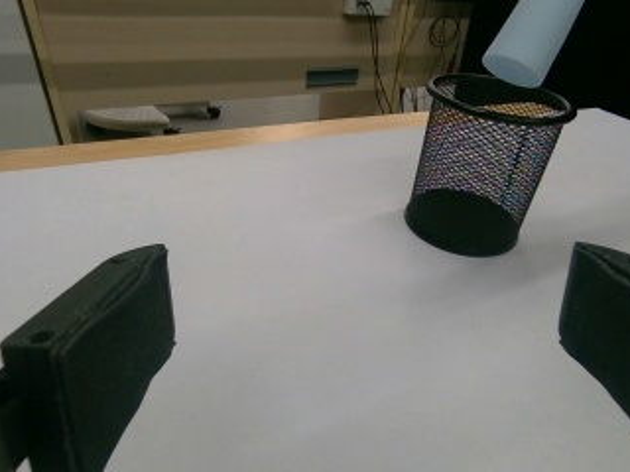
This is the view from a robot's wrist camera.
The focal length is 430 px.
Estimate, in the real 3D scene, the distance from point (351, 356) to the cup at (481, 162). Reply in plain English.
The distance separating point (351, 356) and the cup at (481, 162) is roughly 0.14m.
Please report the distance between the lens and the cup at (481, 162). Reply in plain English.
The range from the camera to the cup at (481, 162) is 0.25m.
Tell me the distance from the viewpoint to point (193, 71). Reply in plain English.
From where the picture was taken, point (193, 71) is about 1.35m away.
